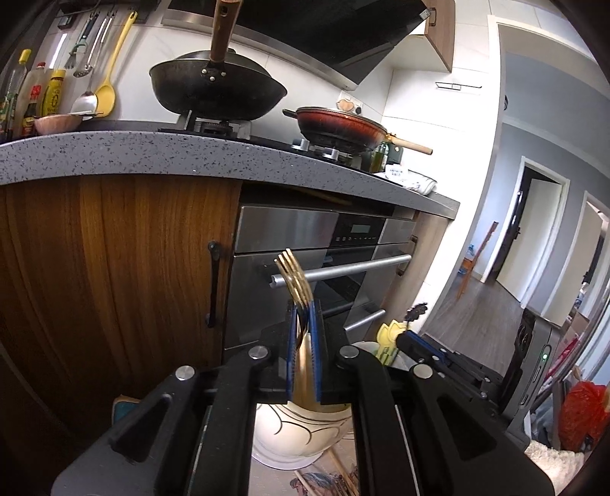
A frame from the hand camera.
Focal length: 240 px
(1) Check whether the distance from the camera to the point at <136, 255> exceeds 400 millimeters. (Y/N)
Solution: N
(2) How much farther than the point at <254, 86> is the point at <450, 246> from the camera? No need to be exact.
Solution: approx. 581 millimeters
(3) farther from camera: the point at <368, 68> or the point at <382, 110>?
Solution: the point at <382, 110>
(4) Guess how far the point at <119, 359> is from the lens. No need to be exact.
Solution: approx. 272 millimeters
